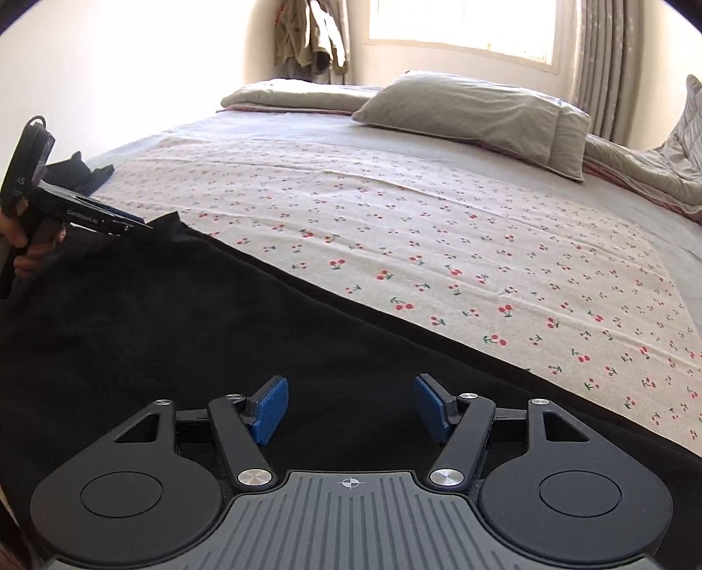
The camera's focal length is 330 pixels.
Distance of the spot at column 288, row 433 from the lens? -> approx. 17.0 centimetres
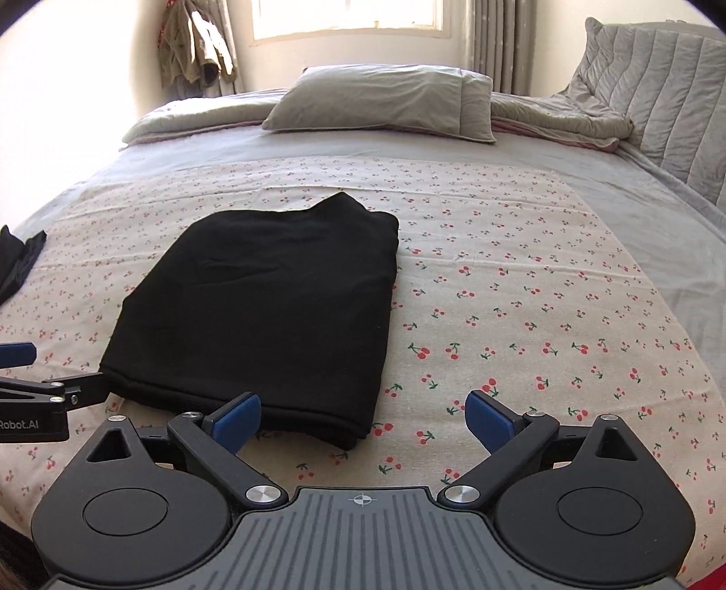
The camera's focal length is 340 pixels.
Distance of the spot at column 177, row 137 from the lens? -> approx. 103.6 centimetres
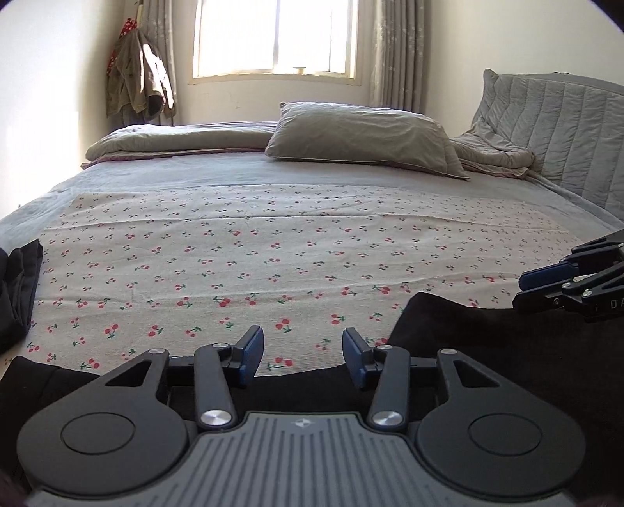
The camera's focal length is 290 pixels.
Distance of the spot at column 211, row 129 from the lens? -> approx. 103.8 centimetres
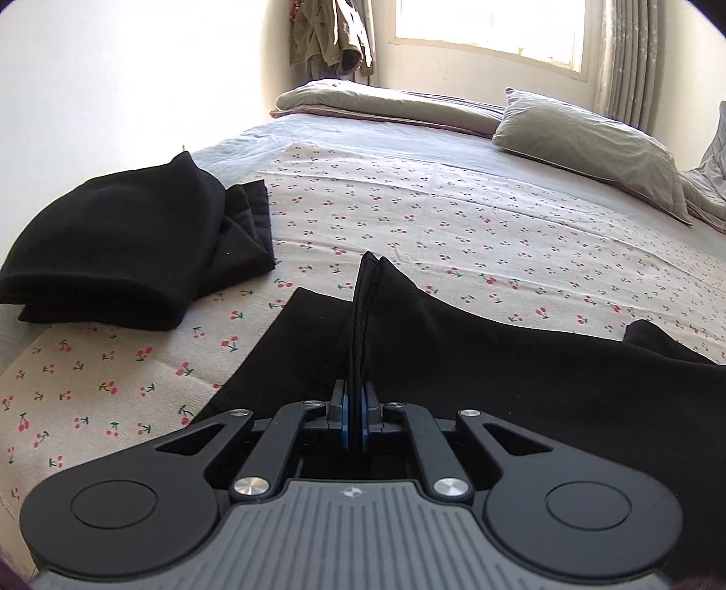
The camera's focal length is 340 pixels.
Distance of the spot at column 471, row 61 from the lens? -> approx. 182.4 centimetres
